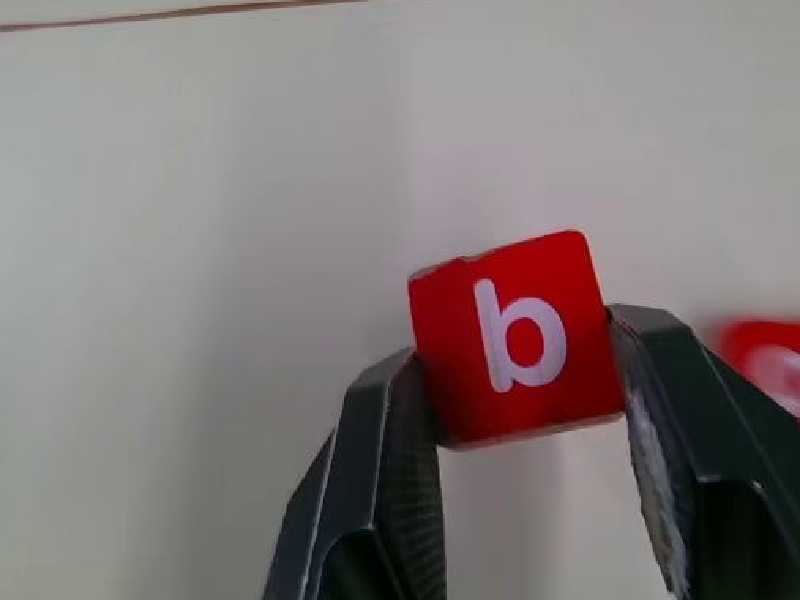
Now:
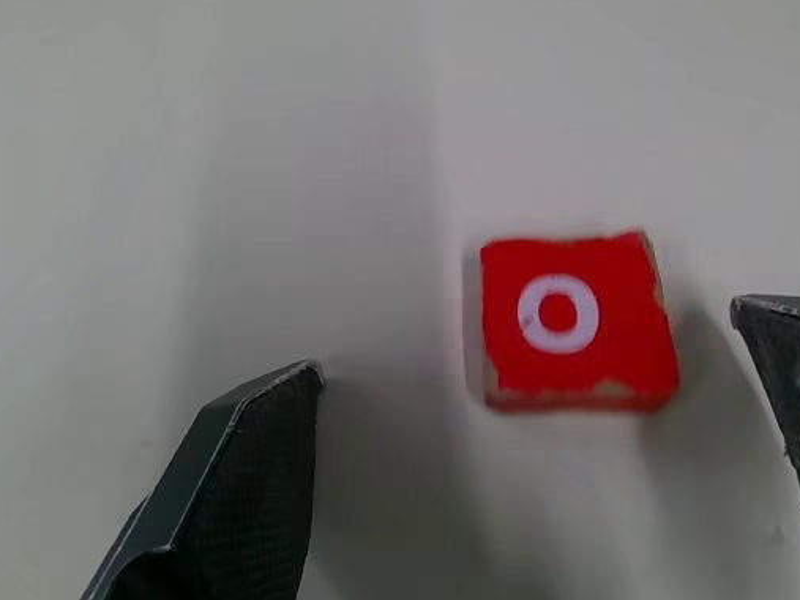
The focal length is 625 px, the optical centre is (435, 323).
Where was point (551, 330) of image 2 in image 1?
moved
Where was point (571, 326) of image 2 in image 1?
moved
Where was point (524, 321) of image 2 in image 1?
moved
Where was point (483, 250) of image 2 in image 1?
moved
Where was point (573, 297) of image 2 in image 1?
moved
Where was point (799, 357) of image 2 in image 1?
on the gripper
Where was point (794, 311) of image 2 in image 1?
on the gripper
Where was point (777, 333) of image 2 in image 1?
on the gripper
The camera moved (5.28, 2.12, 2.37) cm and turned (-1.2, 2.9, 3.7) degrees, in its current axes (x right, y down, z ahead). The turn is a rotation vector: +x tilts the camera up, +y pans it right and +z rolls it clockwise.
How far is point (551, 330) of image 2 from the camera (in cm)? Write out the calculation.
In image 1: it moved, so can't triangulate
Depth ≈ 10.2 cm
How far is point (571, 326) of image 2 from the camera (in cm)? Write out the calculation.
In image 1: it moved, so can't triangulate
Depth ≈ 10.2 cm
